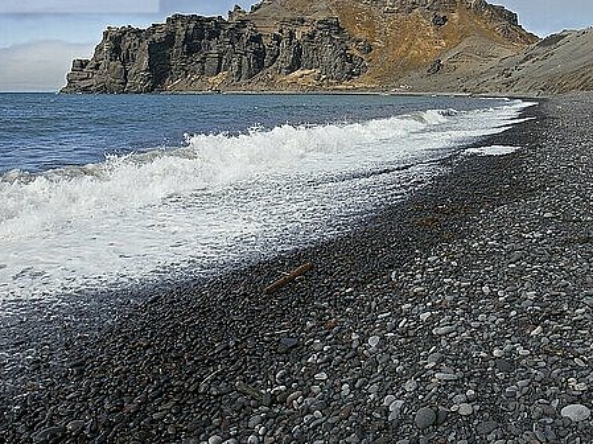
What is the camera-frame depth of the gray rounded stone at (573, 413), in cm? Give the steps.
Edges: (563, 407), (588, 417)
Physical size across the line of sight ≈ 18.4 cm
Apparent size = √((588 − 563)² + (417 − 407)²) = 27 px
Focal length ≈ 570 px
Distance = focal length × physical size / apparent size = 570 × 18.4 / 27 = 388.4 cm
